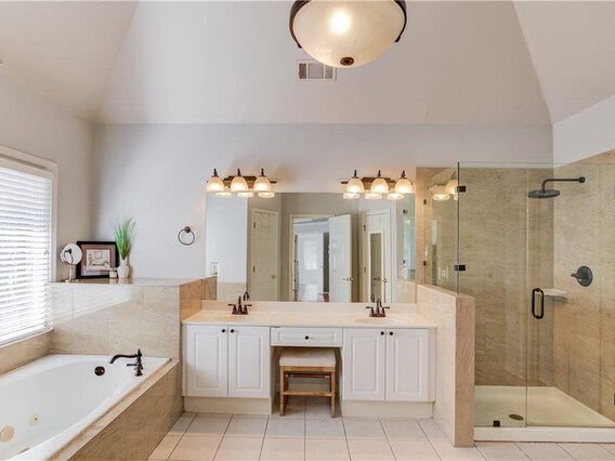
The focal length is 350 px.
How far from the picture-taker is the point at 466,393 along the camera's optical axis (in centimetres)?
253

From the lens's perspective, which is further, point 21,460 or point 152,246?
point 152,246

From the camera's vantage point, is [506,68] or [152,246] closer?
[506,68]

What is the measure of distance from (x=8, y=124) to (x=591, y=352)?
5.00 meters

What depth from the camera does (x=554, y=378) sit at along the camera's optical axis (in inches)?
123

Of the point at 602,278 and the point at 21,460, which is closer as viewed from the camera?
the point at 21,460

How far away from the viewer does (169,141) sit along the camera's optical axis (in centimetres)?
362

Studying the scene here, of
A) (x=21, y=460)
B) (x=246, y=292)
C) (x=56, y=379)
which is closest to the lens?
(x=21, y=460)

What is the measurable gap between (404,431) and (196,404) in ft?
5.77

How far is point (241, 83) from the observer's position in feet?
10.6

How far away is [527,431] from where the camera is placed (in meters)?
2.65

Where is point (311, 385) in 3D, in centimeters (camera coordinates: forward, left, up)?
(340, -4, -151)

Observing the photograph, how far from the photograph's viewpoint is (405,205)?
347 centimetres

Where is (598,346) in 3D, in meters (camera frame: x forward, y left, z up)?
(2.85, -2.44, -0.98)

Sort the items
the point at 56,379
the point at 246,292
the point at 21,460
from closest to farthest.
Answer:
1. the point at 21,460
2. the point at 56,379
3. the point at 246,292

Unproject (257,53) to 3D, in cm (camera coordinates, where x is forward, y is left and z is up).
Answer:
(300, 43, 151)

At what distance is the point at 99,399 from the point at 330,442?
1.81m

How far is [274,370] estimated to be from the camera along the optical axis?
3.19m

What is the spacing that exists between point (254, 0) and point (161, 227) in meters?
2.22

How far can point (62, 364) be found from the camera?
2.84 m

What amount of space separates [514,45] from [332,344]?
2.94 m

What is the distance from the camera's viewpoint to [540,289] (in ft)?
10.6

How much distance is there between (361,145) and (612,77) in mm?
2062
